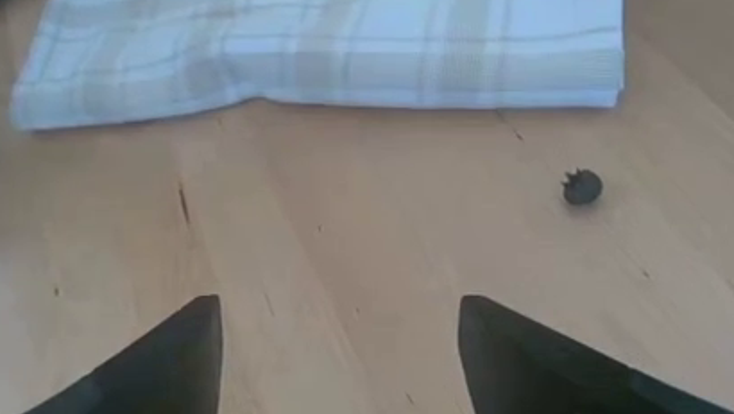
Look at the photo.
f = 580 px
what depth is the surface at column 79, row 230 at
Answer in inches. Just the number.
12.8

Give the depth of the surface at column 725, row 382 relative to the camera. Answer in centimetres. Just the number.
21.9

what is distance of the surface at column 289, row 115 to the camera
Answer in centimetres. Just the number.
32.6

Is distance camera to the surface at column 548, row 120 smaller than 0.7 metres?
Yep.

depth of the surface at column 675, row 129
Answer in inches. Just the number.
10.5

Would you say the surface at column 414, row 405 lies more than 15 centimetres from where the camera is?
Yep.

